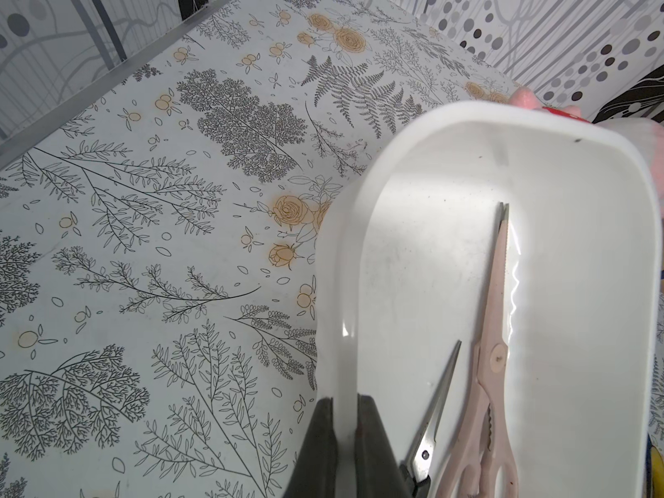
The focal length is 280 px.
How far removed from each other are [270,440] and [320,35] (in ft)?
1.22

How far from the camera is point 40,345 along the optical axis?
16.4 centimetres

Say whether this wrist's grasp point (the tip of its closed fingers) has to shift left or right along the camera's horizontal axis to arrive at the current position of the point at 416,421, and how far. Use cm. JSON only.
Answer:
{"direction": "right", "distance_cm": 4.3}

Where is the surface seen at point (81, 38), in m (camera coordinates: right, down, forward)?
(-0.223, -0.176, 0.259)

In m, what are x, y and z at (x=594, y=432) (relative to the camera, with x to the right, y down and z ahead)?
(0.137, 0.090, 0.141)

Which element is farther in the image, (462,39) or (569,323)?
(462,39)

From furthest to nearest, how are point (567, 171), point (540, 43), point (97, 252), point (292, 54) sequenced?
1. point (540, 43)
2. point (292, 54)
3. point (97, 252)
4. point (567, 171)

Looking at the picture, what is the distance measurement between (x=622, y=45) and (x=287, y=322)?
0.51 m

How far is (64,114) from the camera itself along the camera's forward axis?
0.713 ft

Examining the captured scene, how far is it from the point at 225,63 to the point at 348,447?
31.0cm

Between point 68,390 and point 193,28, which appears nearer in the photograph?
point 68,390

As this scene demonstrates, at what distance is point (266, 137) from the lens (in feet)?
0.83

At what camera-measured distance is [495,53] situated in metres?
0.40

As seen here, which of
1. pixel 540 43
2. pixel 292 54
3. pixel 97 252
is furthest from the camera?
pixel 540 43

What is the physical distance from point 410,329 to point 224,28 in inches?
12.72

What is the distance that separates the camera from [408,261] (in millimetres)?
149

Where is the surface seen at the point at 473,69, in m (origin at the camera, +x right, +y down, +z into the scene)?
(0.193, -0.228, 0.376)

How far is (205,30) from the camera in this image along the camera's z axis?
0.923 ft

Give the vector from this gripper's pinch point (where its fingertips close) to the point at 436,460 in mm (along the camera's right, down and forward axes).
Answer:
(55, 60, 59)

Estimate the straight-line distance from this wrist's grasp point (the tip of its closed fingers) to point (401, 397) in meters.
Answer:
0.07

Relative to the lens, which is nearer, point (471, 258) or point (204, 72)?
point (471, 258)

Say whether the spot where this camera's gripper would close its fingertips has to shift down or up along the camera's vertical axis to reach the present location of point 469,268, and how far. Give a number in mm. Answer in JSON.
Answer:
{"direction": "up", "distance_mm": 40}

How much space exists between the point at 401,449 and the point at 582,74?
503 mm

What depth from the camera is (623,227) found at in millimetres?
125

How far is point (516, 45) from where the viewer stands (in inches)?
15.17

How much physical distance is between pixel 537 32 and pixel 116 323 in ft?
1.80

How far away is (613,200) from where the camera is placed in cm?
12.4
